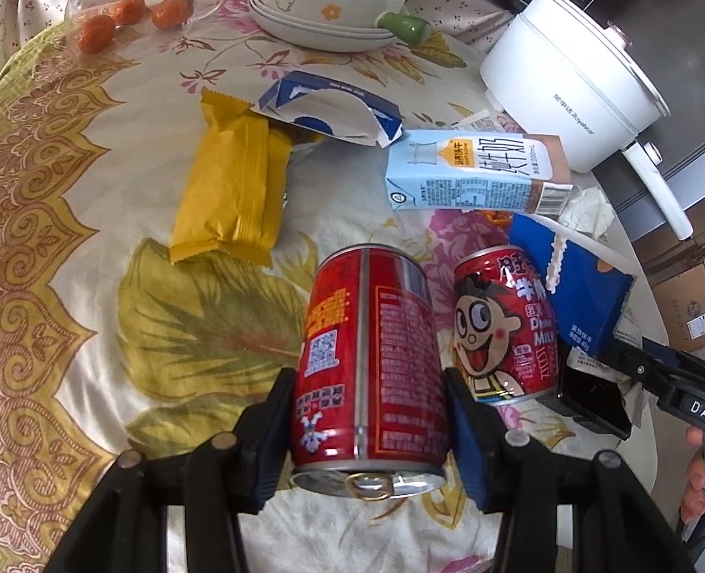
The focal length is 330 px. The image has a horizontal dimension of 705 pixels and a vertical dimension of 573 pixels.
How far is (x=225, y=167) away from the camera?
16.2cm

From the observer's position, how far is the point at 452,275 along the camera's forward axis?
21.5cm

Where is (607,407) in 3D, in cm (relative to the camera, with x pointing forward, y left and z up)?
(17.7, -18.5, -8.8)

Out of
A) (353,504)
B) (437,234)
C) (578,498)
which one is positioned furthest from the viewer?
(437,234)

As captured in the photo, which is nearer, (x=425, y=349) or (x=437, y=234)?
(x=425, y=349)

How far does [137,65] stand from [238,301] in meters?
0.244

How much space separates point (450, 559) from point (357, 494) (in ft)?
0.414

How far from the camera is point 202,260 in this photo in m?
0.164

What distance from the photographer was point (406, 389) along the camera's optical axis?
85mm

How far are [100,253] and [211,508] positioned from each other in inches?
6.12

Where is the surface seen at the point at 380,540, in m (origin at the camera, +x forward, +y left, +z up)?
(0.136, -0.013, -0.133)

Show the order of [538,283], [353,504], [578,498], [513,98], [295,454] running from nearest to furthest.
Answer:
[578,498]
[295,454]
[353,504]
[538,283]
[513,98]

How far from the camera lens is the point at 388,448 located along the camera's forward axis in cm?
7.6

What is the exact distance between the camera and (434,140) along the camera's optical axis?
199 millimetres

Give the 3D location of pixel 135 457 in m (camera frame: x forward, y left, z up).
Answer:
(0.065, 0.058, -0.044)

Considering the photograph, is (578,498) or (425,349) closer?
(578,498)

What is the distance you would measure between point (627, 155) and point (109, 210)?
576 mm

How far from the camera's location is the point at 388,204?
22.2cm

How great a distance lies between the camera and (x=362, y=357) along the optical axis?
0.089 m

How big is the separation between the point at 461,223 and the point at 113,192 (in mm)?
237

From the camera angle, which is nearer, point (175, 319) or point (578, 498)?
point (578, 498)

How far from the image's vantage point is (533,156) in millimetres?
177

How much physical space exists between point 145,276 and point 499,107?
410 millimetres
